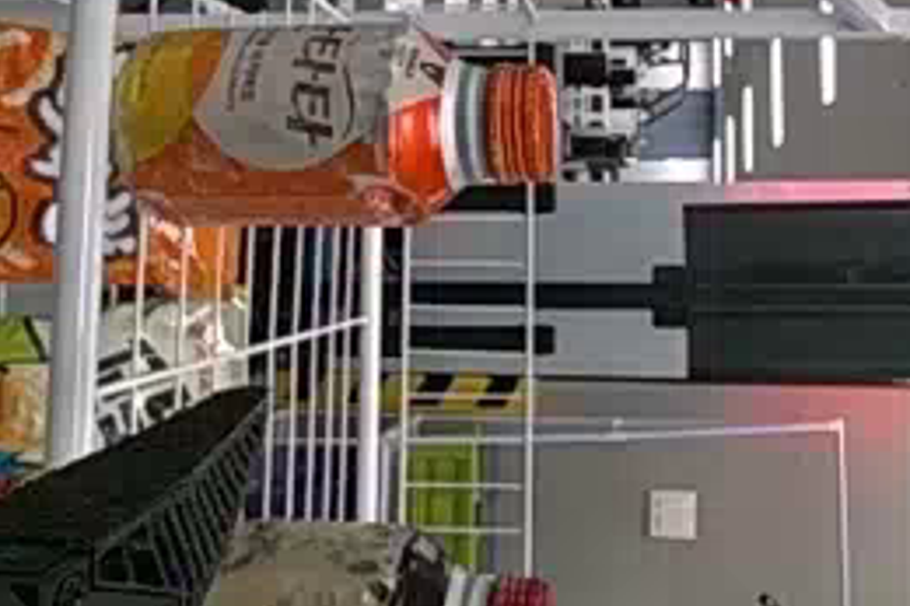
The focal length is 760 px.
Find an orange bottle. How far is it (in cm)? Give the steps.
Pixel: (288, 124)
Edges: (117, 124), (554, 124)
Apparent size = 554 - 117 = 437 px
Physical size: about 13.0 cm
Depth = focal length * physical size / apparent size = 760 * 13.0 / 437 = 22.6 cm
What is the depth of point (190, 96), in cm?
22.1
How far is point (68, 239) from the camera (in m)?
0.21
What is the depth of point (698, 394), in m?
2.06
